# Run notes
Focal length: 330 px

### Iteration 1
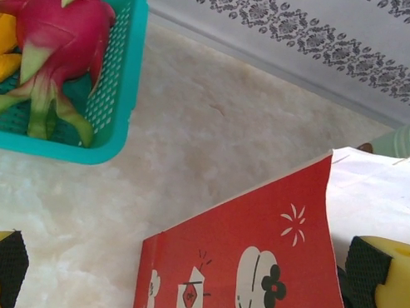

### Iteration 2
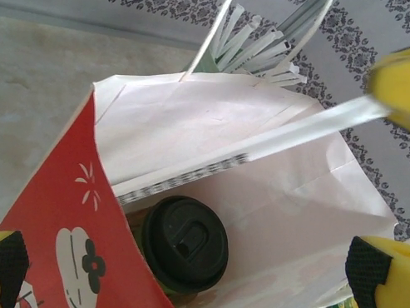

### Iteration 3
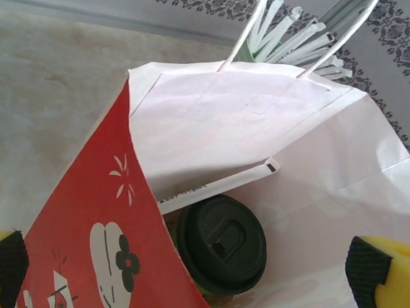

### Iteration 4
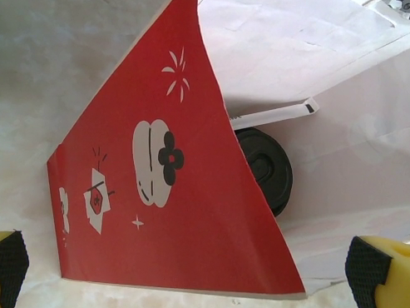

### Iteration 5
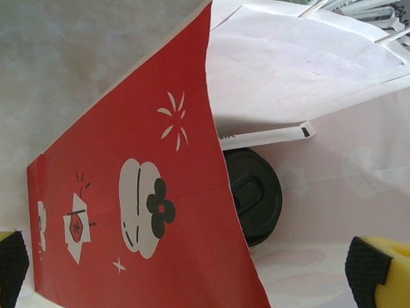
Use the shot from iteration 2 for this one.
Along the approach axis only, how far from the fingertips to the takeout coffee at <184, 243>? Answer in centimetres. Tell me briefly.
14.5 cm more.
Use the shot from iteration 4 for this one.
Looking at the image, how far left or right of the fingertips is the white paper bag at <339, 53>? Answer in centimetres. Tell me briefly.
11.3 cm right to line up with the white paper bag at <339, 53>.
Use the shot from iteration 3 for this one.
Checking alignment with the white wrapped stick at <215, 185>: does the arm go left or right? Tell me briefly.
I'm going with right.
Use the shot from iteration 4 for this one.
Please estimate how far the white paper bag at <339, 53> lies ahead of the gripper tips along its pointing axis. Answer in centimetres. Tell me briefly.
17.2 cm from the fingertips.
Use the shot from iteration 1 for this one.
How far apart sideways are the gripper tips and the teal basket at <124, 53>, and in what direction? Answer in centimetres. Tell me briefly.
Around 6.4 cm left.
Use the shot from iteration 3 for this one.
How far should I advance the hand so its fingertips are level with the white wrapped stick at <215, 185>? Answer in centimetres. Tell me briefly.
Something like 18.0 cm.
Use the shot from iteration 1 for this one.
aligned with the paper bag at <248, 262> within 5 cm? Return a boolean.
false
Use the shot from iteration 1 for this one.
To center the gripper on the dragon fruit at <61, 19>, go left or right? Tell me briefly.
Left!
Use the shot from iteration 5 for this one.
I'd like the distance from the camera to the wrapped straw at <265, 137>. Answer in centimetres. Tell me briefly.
I'd estimate 29.0 cm.
